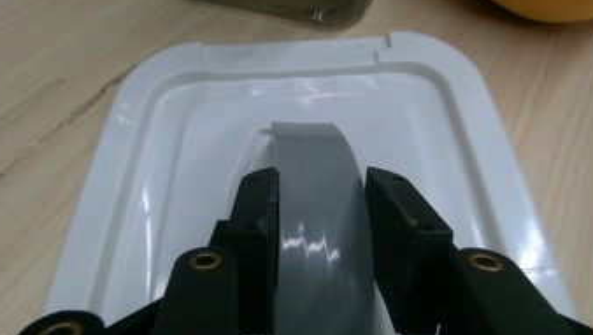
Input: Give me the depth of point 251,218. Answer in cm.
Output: approximately 7.8 cm
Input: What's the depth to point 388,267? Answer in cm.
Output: approximately 8.5 cm
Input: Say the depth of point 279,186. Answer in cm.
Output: approximately 9.7 cm
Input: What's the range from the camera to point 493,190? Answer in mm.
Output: approximately 165 mm
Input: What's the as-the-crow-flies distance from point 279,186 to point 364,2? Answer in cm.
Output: approximately 15.7 cm
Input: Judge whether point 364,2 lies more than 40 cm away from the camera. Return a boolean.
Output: false
